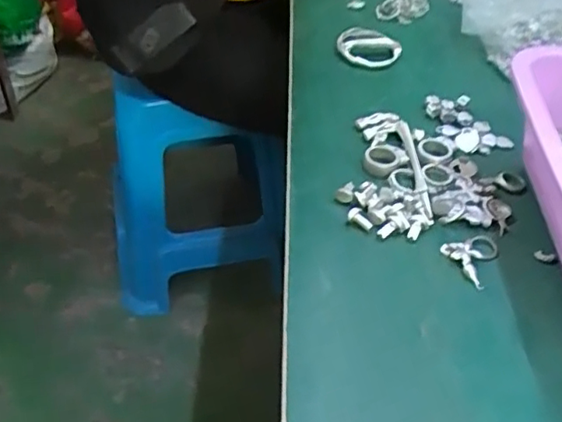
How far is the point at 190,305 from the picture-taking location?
3.888 ft

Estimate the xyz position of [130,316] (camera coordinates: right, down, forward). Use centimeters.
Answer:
(-31.2, 21.8, 118.9)

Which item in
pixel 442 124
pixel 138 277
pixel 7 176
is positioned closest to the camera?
pixel 442 124

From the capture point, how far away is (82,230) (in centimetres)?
145.1

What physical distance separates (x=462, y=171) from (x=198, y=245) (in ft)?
2.50

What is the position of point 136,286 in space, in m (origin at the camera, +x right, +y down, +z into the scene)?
(-0.294, 0.153, 1.171)

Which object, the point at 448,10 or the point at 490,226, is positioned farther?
the point at 448,10

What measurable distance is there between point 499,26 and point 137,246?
31.68 inches

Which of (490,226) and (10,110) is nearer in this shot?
(490,226)

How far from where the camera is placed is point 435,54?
0.56 m

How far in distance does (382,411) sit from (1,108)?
66.77 inches

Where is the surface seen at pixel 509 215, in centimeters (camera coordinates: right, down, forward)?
(15.5, 0.3, 39.0)

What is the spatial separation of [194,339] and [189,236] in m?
0.21

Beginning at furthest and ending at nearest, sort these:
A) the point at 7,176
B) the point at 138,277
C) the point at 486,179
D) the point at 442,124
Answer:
the point at 7,176 → the point at 138,277 → the point at 442,124 → the point at 486,179

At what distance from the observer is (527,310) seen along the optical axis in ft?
1.11

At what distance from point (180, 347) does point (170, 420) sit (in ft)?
0.56

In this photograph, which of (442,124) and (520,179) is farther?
(442,124)

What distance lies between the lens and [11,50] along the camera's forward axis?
156.0cm

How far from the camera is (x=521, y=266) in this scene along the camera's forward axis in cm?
36.2

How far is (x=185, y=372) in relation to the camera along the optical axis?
43.23 inches

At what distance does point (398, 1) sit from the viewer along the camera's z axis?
61.5cm

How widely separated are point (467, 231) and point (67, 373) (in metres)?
0.94

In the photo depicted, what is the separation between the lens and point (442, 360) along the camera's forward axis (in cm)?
30.6
